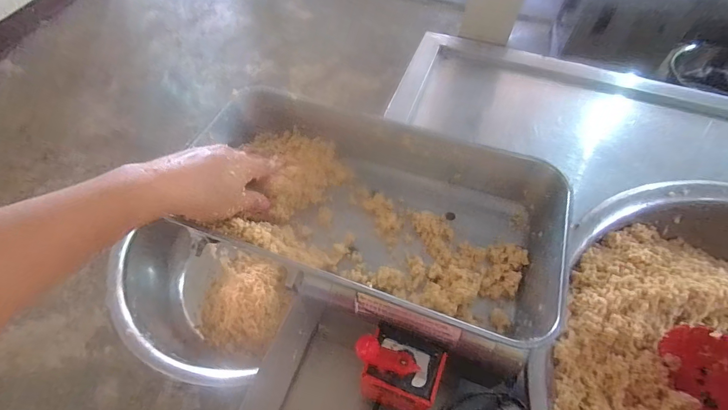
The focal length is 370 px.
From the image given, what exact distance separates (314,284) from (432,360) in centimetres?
14.9

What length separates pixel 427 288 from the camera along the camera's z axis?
0.360m

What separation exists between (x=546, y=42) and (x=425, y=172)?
236.5 cm

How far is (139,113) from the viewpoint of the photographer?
1.893m

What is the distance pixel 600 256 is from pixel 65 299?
5.497 ft

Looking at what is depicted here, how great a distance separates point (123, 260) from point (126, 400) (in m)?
0.680

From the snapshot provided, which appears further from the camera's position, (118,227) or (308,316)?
(308,316)

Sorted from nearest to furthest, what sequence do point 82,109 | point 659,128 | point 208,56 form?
point 659,128
point 82,109
point 208,56

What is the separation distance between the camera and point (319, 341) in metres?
0.549

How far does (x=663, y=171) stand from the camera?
2.468ft

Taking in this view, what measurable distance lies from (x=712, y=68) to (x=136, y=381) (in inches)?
122.57

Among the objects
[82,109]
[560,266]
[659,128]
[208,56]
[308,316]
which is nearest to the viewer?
[560,266]

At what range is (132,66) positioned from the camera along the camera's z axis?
208.3 centimetres

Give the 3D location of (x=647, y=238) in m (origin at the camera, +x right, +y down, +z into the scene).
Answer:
(0.394, 0.046, 0.508)

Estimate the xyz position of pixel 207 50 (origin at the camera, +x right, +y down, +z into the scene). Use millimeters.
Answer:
(-951, -940, 2229)

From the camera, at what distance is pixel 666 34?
5.164 ft

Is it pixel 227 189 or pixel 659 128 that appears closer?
pixel 227 189

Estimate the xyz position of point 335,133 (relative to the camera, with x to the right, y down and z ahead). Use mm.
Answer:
(-35, -88, 451)

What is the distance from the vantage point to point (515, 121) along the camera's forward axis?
84.4cm

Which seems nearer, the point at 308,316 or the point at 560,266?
the point at 560,266

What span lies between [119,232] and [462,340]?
12.76 inches

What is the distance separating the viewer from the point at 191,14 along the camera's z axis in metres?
2.397

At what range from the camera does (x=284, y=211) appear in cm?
41.4
